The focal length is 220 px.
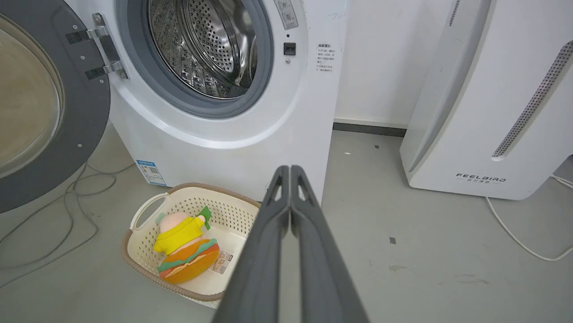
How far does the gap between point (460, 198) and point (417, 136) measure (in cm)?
26.1

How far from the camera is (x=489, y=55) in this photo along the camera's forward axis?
0.450 m

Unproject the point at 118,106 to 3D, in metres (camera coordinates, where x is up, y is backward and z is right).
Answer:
(0.137, -0.565, -0.432)

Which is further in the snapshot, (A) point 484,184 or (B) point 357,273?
(A) point 484,184

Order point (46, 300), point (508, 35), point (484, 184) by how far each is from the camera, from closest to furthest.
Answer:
point (508, 35), point (46, 300), point (484, 184)

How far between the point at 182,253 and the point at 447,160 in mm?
766

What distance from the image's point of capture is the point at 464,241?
24.02 inches

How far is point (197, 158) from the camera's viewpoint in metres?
0.624

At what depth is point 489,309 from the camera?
1.569 feet

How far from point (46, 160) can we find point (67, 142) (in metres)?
0.052

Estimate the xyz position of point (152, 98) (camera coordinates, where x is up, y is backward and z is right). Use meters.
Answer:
(0.151, -0.548, -0.331)

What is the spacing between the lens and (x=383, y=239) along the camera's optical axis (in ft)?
2.061

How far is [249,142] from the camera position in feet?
1.815

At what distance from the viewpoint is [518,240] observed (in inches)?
23.61

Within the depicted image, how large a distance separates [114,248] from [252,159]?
482 mm

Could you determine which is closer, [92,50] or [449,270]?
[92,50]

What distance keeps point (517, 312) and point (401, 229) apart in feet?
0.987

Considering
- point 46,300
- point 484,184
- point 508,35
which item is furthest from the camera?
point 484,184

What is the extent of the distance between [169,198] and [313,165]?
38.3 cm

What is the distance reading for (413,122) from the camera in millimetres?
761

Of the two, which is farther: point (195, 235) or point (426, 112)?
point (426, 112)

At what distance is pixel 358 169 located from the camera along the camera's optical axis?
85.1cm

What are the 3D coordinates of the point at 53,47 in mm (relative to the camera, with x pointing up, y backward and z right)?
(207, -385, -428)
